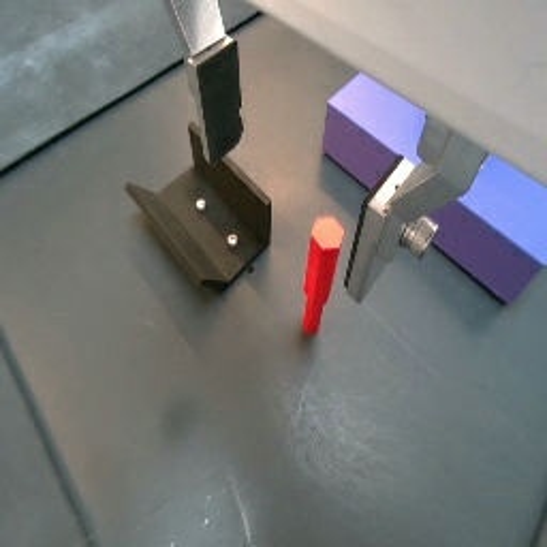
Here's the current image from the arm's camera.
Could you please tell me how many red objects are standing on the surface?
There is one red object standing on the surface.

Can you measure point (227, 289) to the spot seen at (379, 120)? A rough figure will do. Reply in plain English.
It's about 20 centimeters.

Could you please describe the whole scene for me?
A gripper with two metal fingers with dark pads is positioned above a grey, worn work surface. A red hexagonal peg stands upright near the middle, with a black angled holder fastened by screws to its left. A long purple-blue block lies behind the gripper on the right.

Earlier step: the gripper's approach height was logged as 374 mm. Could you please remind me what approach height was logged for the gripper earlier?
The logged approach height was 374 mm.

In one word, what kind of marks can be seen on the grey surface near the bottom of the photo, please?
Scratches

I'm trying to tell which is farther from the camera, point (227, 289) or point (41, 197). Reply in plain English.
Point (41, 197) is further.

